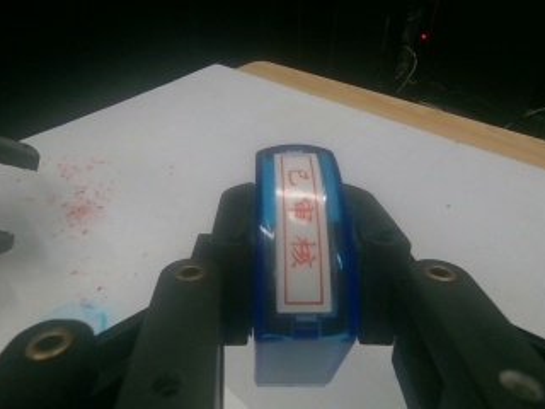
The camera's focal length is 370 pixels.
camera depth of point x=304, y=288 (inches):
3.2
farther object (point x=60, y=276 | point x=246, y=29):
point x=246, y=29
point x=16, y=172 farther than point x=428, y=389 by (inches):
12.7
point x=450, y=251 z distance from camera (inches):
11.1
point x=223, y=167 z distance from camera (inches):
14.9
